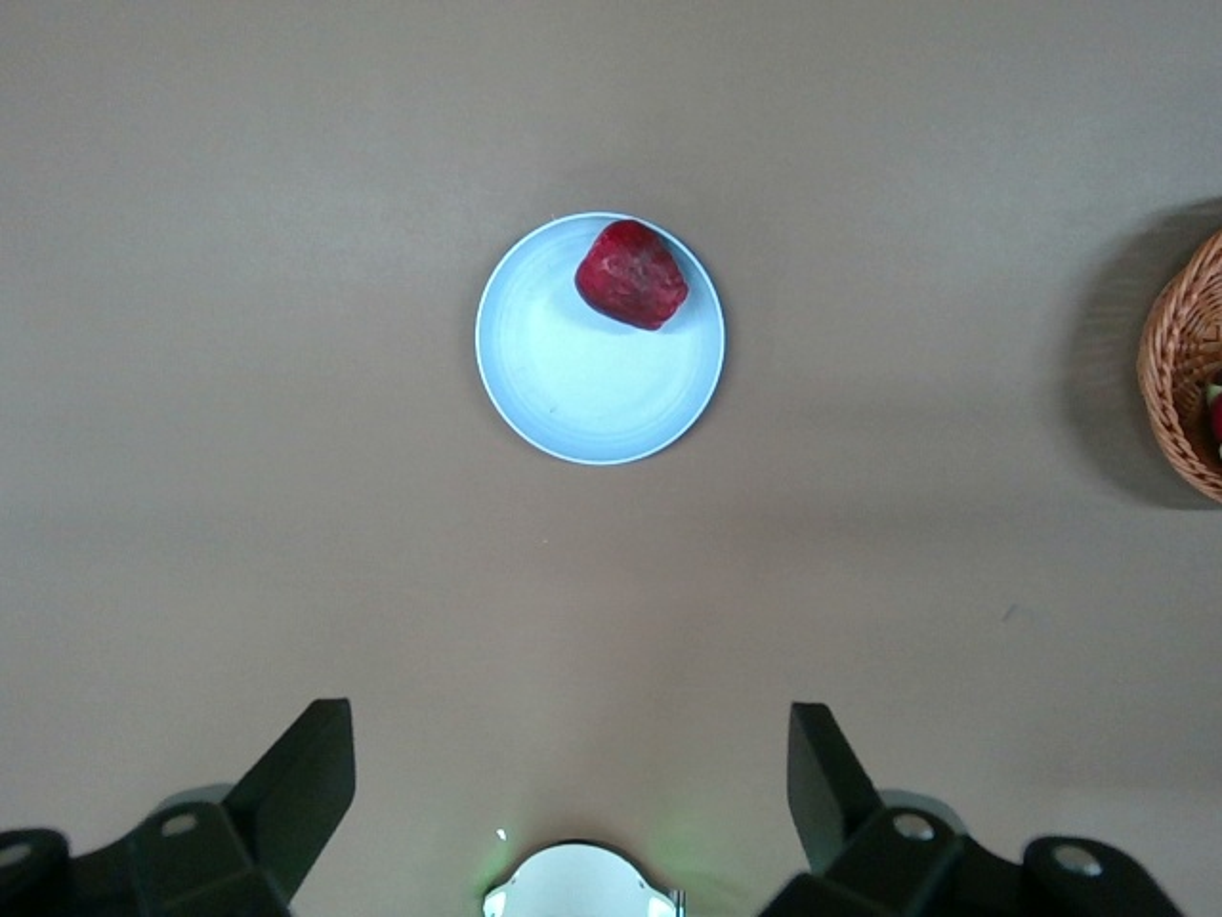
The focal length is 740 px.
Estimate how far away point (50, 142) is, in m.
0.595
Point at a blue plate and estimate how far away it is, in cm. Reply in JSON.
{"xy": [596, 390], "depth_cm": 61.5}
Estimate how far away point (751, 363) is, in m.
0.611
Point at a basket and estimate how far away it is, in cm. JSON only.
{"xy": [1180, 339], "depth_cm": 57.6}
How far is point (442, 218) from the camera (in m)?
0.595
